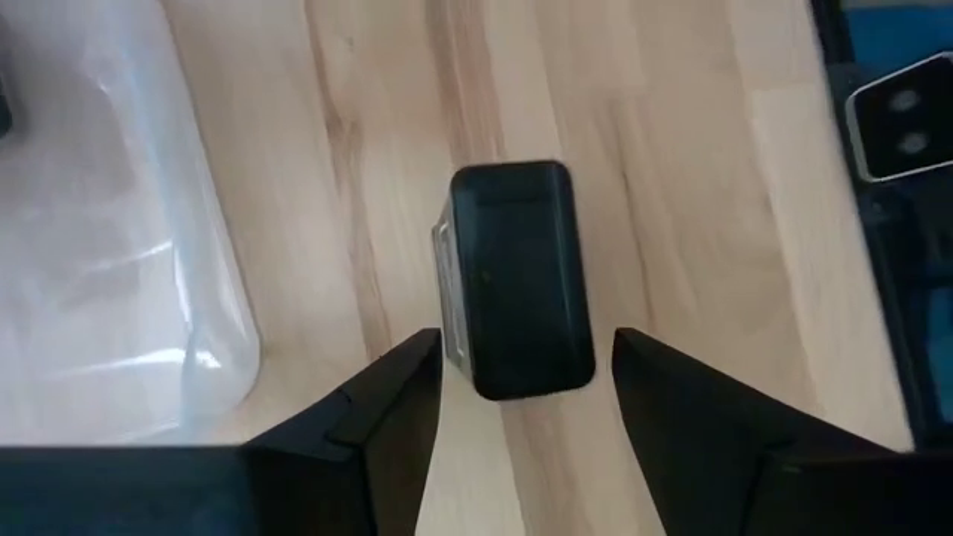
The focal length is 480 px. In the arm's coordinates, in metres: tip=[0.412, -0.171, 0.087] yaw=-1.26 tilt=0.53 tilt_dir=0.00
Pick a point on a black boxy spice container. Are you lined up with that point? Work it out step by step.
Black boxy spice container: at (514, 276)
Going straight down, the gripper lands at: (519, 356)
Offset right in the image ~ -0.002 m
Offset up in the image ~ 0.020 m
Image right, in the arm's axes = (cos(yaw), sin(yaw)) = (cos(-1.26), sin(-1.26)) = (0.306, -0.952)
Image up, in the arm's axes = (-sin(yaw), cos(yaw)) = (0.952, 0.306)
Move = offset right * image right + offset up * image up = -0.002 * (0.306, -0.952) + 0.020 * (0.952, 0.306) = (0.018, 0.008) m
Target = tip + move = (0.412, -0.171) + (0.018, 0.008) = (0.430, -0.163) m
Length of the move = sqrt(0.018**2 + 0.008**2) = 0.01970 m
Lined up (within 0.02 m)? 0.01970 < 0.02, so yes
